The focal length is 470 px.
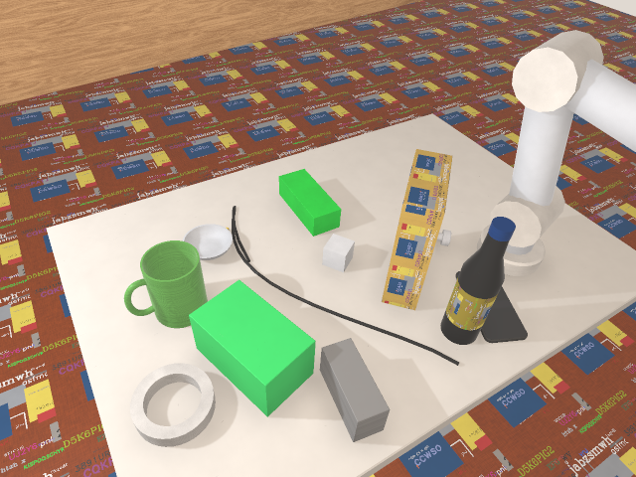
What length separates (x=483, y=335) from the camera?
757mm

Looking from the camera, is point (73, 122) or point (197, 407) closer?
point (197, 407)

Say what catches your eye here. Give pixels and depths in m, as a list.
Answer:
- block (353,390): 0.616 m
- bowl (210,240): 0.885 m

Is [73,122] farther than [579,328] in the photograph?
Yes

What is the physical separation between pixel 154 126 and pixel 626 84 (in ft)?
7.608

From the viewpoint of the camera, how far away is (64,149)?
232.5cm

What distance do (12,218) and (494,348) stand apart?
1979 mm

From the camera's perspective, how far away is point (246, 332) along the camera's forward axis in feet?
2.111

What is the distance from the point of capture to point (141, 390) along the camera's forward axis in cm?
64.2

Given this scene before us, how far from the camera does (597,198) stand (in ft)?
7.318

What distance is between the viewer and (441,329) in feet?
2.503

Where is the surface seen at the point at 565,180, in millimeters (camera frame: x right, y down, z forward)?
(1225, -287, 2325)

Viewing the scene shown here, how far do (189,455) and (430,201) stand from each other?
0.466m

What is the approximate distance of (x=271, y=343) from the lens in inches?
24.91

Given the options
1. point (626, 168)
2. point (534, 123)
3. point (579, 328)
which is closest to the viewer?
point (534, 123)

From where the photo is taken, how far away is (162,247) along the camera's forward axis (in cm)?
72.9

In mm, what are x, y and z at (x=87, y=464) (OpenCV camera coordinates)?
(-620, 609, 1268)

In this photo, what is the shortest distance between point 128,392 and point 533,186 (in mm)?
690
